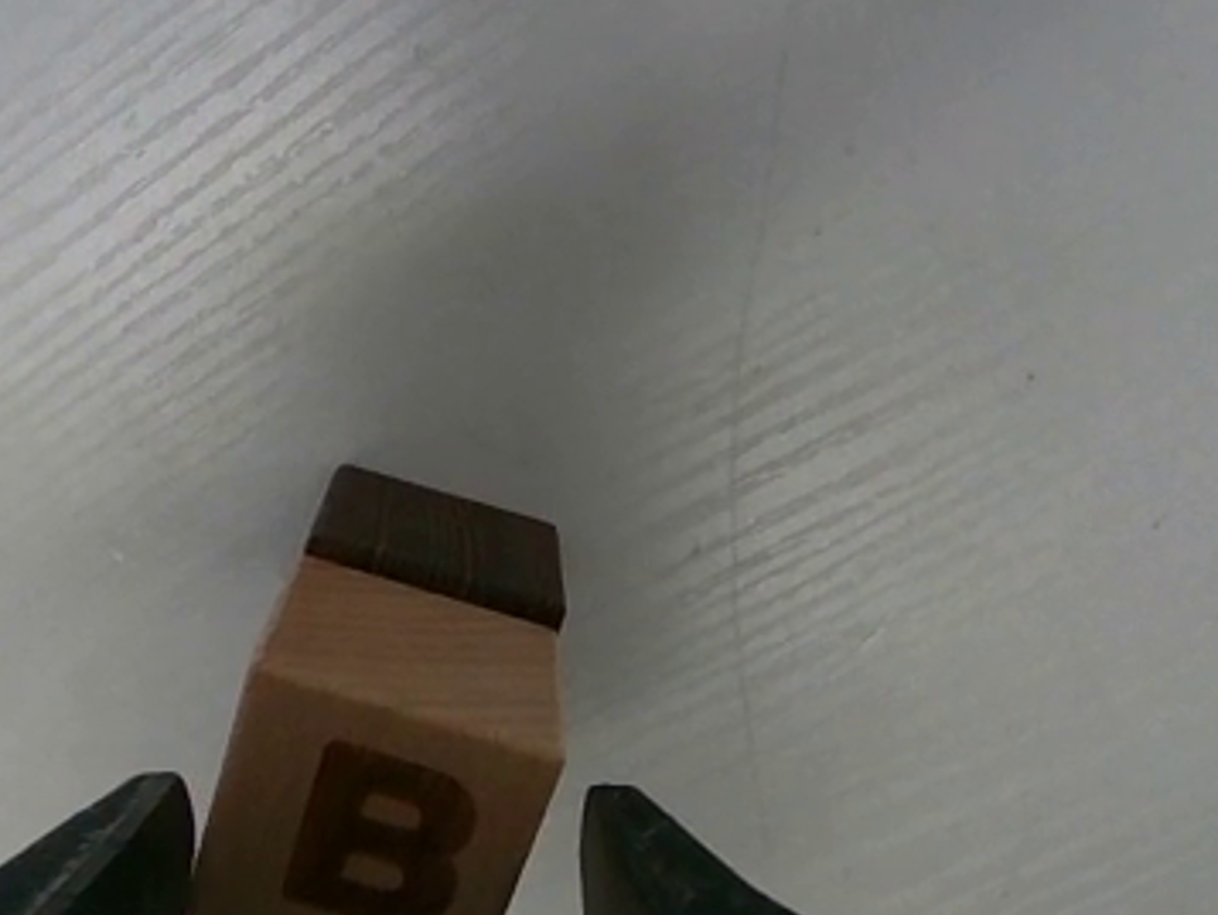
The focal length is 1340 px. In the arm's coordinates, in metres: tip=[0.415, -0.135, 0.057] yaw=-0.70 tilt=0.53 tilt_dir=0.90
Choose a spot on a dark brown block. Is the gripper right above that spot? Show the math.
Dark brown block: at (472, 551)
Going straight down, the gripper lands at: (383, 807)
Error right in the image ≈ 0.010 m
Error up in the image ≈ 0.027 m
Image right, in the arm's axes = (cos(yaw), sin(yaw)) = (cos(-0.70), sin(-0.70)) = (0.765, -0.644)
Image up, in the arm's axes = (-sin(yaw), cos(yaw)) = (0.644, 0.765)
Move = error right * image right + error up * image up = 0.010 * (0.765, -0.644) + 0.027 * (0.644, 0.765) = (0.025, 0.014) m
Goal = tip + move = (0.415, -0.135) + (0.025, 0.014) = (0.440, -0.121) m
Length of the move = sqrt(0.025^2 + 0.014^2) = 0.029 m
Lined up (within 0.02 m)? 0.029 >= 0.02, so no
